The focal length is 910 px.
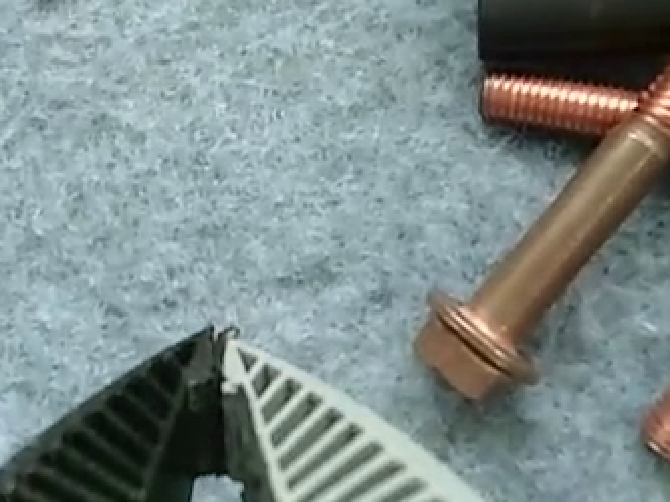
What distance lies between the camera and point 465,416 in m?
0.148

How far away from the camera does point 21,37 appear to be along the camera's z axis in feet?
0.566

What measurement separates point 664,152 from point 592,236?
0.016m

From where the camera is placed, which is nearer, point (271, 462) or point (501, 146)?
point (271, 462)

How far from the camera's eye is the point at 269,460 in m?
0.103

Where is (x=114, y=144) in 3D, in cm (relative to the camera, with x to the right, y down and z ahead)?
(-4.1, -2.0, 16.6)

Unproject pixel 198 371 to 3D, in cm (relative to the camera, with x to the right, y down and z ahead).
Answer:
(-1.8, 1.6, 11.9)

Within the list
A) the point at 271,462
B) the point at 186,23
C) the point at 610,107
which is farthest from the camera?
the point at 186,23

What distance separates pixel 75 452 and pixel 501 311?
0.066 m

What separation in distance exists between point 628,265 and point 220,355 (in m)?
0.067

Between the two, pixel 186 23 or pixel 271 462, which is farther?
pixel 186 23

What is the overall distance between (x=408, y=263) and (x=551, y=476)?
0.131 ft

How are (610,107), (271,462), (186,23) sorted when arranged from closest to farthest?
(271,462) < (610,107) < (186,23)

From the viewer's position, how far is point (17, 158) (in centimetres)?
16.9

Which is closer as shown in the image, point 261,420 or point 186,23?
point 261,420

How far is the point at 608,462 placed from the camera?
0.472 ft

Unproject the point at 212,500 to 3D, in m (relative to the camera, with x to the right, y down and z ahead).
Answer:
(-0.020, 0.042, 0.153)

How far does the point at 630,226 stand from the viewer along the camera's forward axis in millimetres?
149

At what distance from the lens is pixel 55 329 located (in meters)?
0.162

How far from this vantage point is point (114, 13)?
0.170 meters

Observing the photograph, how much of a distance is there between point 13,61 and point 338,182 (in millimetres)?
69

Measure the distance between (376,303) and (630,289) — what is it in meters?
0.040

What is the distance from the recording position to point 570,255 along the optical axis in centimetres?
13.8
